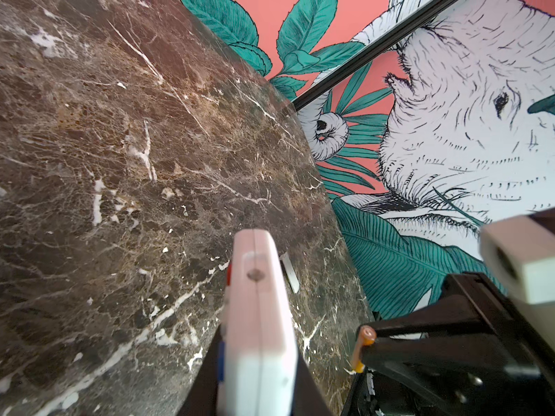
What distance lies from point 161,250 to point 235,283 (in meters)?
0.182

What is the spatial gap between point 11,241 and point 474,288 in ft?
1.045

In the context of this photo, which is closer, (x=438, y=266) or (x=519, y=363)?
(x=519, y=363)

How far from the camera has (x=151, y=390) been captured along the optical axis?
0.552 feet

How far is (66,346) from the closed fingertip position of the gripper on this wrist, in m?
0.132

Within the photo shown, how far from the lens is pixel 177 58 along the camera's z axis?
13.37 inches

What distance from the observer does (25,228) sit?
0.440 feet

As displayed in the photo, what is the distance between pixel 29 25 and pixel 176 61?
0.183 m

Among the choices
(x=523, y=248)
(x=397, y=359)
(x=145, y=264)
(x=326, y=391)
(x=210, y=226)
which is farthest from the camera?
(x=210, y=226)

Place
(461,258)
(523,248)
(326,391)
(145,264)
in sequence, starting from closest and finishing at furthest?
(326,391), (523,248), (145,264), (461,258)

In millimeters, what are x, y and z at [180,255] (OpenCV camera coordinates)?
(-99, 45, 229)

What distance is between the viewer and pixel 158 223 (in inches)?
8.61

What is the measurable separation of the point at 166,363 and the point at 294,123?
2.328ft

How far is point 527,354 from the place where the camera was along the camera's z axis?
160 millimetres

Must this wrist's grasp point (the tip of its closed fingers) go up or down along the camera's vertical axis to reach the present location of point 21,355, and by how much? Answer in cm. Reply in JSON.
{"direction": "down", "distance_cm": 3.0}

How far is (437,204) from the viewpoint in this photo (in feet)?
2.346

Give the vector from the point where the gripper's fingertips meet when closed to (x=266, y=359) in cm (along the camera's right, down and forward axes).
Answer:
(0.9, -2.1, -4.9)

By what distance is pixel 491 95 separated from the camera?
2.183 feet

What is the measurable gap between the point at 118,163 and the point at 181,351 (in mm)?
168

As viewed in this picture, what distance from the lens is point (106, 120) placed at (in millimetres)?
207

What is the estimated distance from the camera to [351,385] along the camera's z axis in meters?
0.442

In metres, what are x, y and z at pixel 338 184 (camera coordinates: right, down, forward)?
(0.205, -0.078, 0.847)

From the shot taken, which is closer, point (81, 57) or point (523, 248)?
point (523, 248)

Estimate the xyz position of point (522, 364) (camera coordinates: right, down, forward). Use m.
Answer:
(0.136, 0.082, 0.151)

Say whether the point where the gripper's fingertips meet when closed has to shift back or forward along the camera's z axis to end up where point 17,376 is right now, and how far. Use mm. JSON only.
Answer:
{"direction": "forward", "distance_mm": 19}

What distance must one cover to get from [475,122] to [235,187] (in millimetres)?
695

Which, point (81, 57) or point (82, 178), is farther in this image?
point (81, 57)
